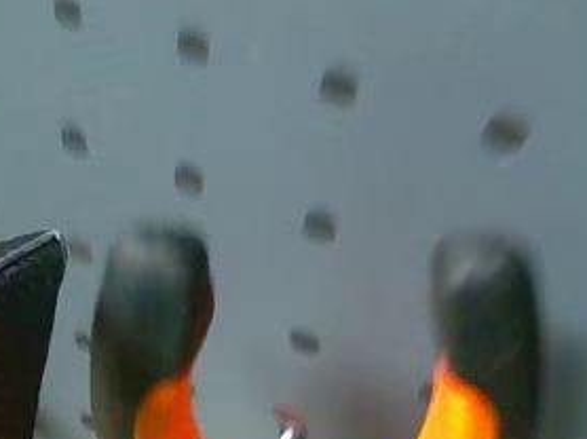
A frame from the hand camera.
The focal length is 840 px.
Q: Looking at this photo, what's the depth of pixel (442, 58)?
A: 111 mm
Q: How far away does pixel (444, 102) sit from the point where this was shot?
A: 114 mm
Q: Assess if pixel (353, 435) is at a larger distance from the camera than pixel (533, 296). Reply YES or NO.
A: YES
Q: Please determine whether pixel (471, 117) is closer to the camera than pixel (24, 258). Reply YES or NO.
A: NO
